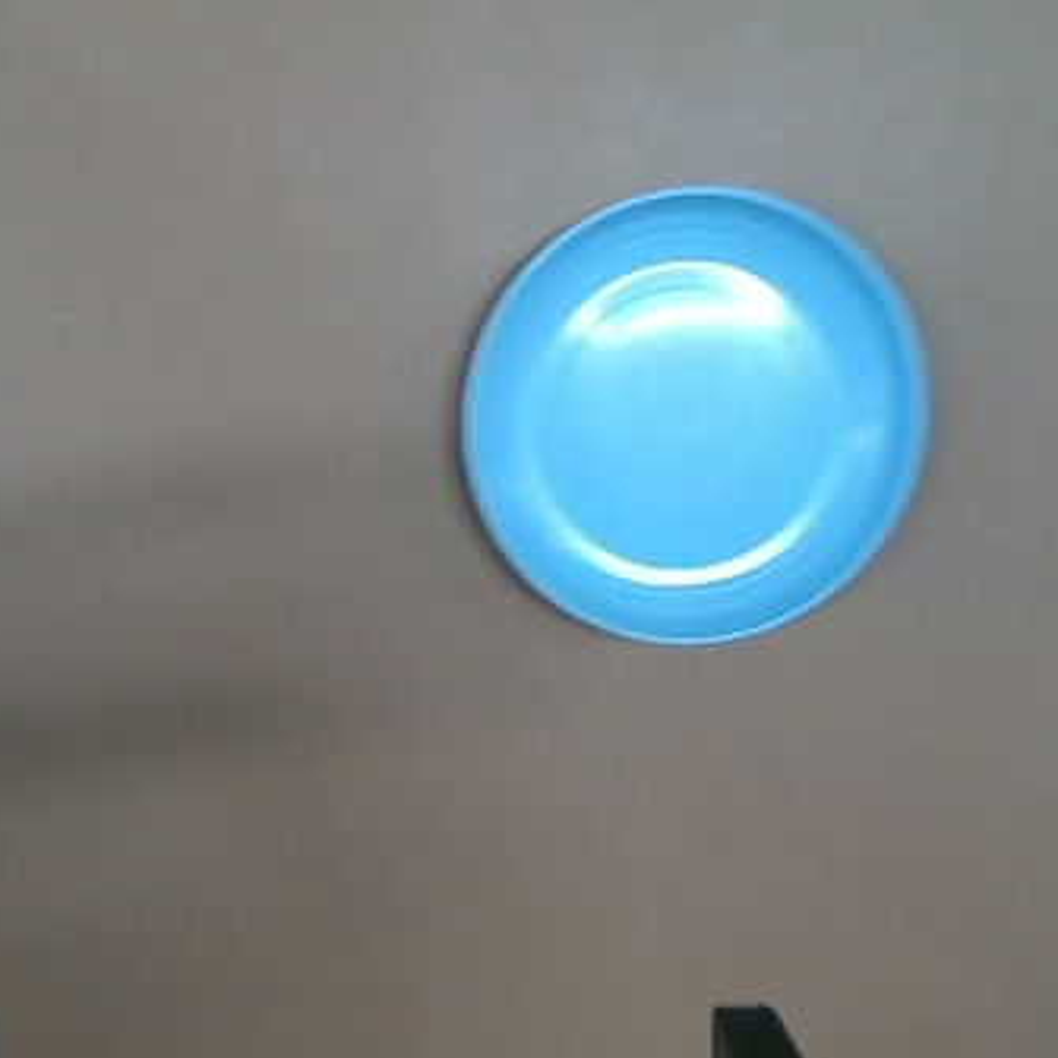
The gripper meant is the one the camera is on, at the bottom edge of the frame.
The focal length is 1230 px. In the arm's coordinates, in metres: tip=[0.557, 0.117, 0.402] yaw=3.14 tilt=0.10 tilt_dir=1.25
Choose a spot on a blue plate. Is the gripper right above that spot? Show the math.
Blue plate: at (699, 380)
Spot straight below the gripper: (432, 526)
Gap right in the image ≈ 0.120 m
Gap up in the image ≈ 0.065 m
Image right, in the arm's axes = (cos(yaw), sin(yaw)) = (cos(3.14), sin(3.14)) = (-1.000, 0.002)
Image up, in the arm's axes = (-sin(yaw), cos(yaw)) = (-0.002, -1.000)
Move = gap right × image right + gap up × image up = 0.120 × (-1.000, 0.002) + 0.065 × (-0.002, -1.000) = (-0.120, -0.065) m
Goal = tip + move = (0.557, 0.117) + (-0.120, -0.065) = (0.437, 0.052) m
Length of the move = √((-0.120)² + (-0.065)²) = 0.136 m
Lined up (within 0.02 m)? 0.136 ≥ 0.02, so no
